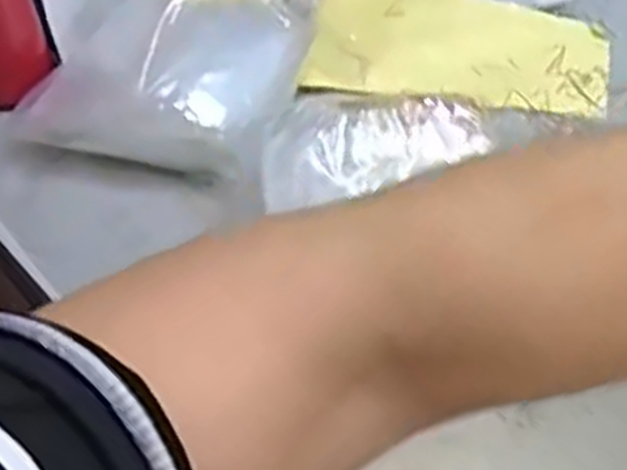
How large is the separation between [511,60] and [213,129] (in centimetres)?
27.1

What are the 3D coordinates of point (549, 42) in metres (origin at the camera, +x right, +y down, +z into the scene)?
(0.200, -0.163, 0.824)

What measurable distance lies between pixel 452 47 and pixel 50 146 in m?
0.334

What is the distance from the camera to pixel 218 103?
28.24 inches

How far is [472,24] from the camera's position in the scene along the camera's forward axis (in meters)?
0.840

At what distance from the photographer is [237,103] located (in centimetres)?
72.2

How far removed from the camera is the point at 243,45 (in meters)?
0.747

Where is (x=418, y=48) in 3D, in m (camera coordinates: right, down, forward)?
(0.088, -0.154, 0.816)

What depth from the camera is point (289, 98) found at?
2.414 ft

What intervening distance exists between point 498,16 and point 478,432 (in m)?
0.445

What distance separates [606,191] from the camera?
0.237 meters

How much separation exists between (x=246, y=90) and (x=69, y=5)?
0.254 metres

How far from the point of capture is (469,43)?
82.4 centimetres

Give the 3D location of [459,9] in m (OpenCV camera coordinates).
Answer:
(0.127, -0.195, 0.850)

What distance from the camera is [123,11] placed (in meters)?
0.846

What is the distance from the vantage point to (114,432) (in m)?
0.205
